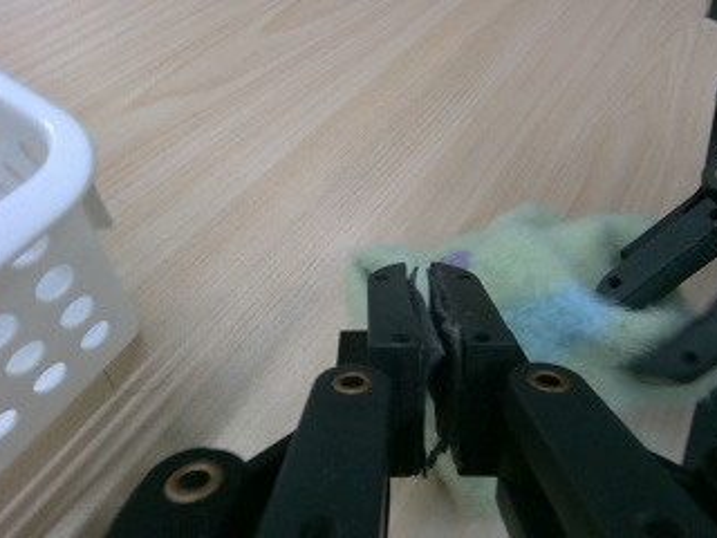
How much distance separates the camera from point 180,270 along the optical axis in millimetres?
178

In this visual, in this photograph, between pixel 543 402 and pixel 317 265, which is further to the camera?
pixel 317 265

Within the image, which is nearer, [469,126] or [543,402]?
[543,402]

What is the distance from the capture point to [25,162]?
0.116 metres

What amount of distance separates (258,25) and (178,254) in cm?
15.0

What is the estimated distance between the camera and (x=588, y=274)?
4.79 inches

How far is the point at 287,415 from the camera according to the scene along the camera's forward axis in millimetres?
155

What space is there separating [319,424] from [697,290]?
0.672ft

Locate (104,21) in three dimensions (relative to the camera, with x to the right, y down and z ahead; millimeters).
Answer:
(-127, -124, 248)

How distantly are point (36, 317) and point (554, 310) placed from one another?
0.378 feet

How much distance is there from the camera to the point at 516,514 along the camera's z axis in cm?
6.7

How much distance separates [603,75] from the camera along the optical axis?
11.04 inches

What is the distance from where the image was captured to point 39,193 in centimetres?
8.9

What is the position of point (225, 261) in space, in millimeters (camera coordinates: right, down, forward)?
(-49, -3, 183)

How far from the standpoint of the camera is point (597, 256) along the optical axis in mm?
126

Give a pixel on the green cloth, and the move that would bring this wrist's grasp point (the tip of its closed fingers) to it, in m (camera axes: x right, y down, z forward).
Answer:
[545, 297], offset (0.025, -0.002, -0.012)

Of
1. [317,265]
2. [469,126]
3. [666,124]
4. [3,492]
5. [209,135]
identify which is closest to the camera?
[3,492]

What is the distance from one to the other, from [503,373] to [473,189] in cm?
15.7
